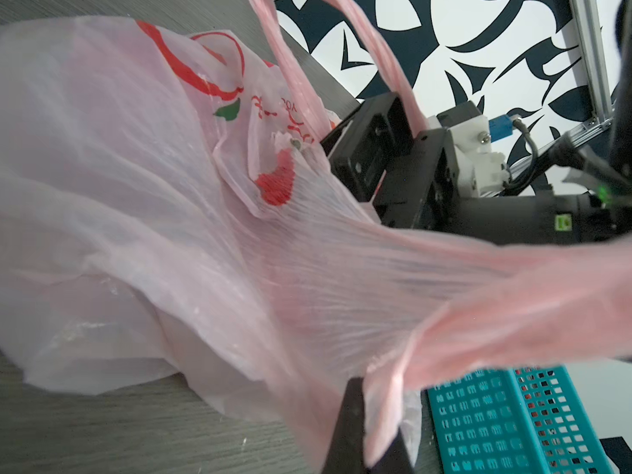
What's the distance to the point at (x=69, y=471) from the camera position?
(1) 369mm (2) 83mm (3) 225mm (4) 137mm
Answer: 4
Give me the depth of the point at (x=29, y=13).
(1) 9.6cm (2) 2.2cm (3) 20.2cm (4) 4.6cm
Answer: 3
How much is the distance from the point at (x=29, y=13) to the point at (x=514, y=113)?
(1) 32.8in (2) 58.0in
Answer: 1
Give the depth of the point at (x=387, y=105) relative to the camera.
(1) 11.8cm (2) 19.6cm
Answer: 1
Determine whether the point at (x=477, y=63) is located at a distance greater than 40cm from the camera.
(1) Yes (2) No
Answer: 1
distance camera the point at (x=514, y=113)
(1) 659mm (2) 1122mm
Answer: 1
